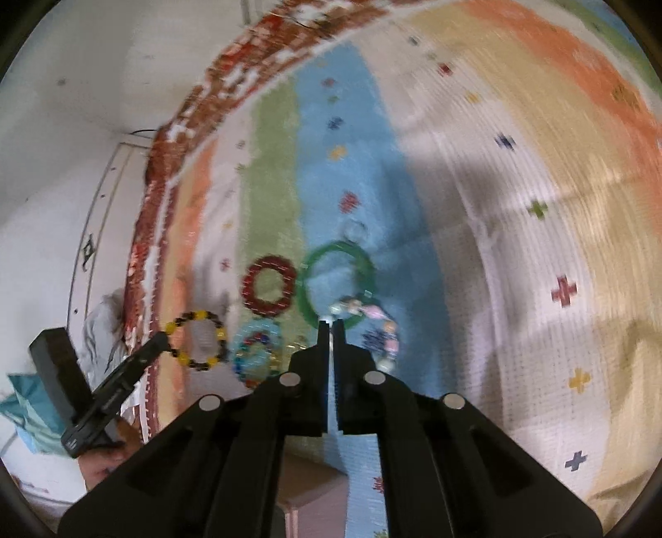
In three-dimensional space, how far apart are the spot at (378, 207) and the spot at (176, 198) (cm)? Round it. 57 cm.
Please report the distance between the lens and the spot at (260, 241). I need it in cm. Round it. 28 cm.
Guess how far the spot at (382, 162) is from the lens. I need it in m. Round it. 0.21 m.
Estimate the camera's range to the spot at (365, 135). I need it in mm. 227 mm.
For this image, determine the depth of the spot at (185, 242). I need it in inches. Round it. 16 in.
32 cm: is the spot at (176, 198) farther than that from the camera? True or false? True.
